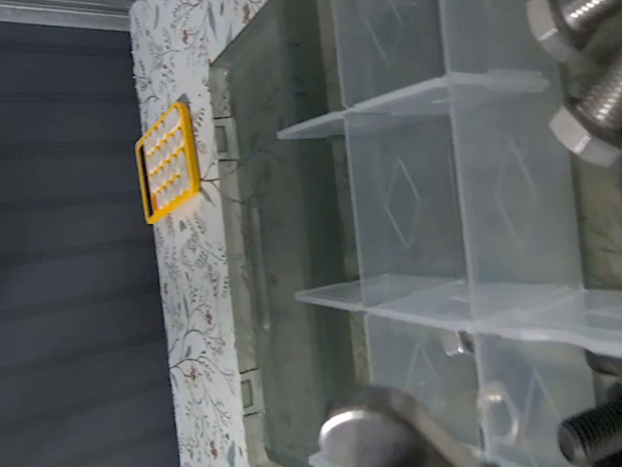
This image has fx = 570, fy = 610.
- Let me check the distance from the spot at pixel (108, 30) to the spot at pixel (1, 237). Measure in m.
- The spot at pixel (108, 30) and the spot at pixel (1, 237) are 0.27 meters apart.
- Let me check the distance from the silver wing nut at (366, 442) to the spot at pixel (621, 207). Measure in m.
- The silver wing nut at (366, 442) and the spot at pixel (621, 207) are 0.14 meters apart.
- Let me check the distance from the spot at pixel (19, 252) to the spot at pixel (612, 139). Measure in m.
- The spot at pixel (19, 252) and the spot at pixel (612, 139) are 0.72 meters apart.
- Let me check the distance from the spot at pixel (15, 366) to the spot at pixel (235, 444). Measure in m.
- The spot at pixel (15, 366) and the spot at pixel (235, 444) are 0.32 meters apart.
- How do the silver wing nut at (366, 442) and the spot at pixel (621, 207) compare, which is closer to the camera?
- Between the spot at pixel (621, 207) and the silver wing nut at (366, 442), the nearer to the camera turns out to be the silver wing nut at (366, 442).
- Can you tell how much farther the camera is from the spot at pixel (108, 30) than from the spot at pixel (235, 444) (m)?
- The depth gap between the spot at pixel (235, 444) and the farther spot at pixel (108, 30) is 0.24 meters.
